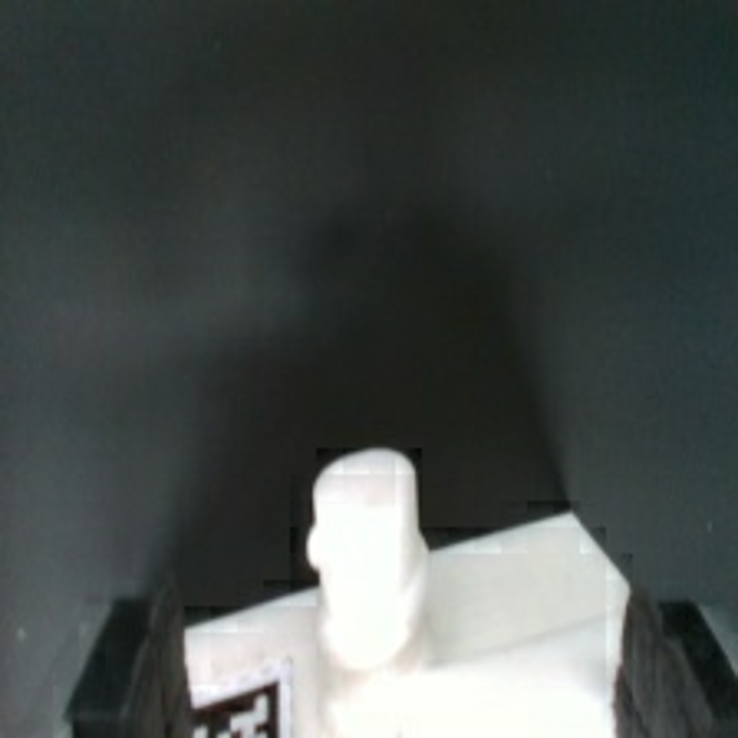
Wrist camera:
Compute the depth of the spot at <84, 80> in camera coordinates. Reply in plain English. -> From the look of it, the spot at <84, 80> is 4.4 in from the camera.
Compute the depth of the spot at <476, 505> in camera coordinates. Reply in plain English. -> From the look of it, the spot at <476, 505> is 5.6 in from the camera.
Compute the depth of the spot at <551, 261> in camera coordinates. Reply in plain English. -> From the look of it, the spot at <551, 261> is 5.4 in from the camera.
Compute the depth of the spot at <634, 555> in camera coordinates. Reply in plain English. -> From the look of it, the spot at <634, 555> is 6.0 in from the camera.
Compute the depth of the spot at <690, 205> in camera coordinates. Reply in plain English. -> From the look of it, the spot at <690, 205> is 5.6 in from the camera.
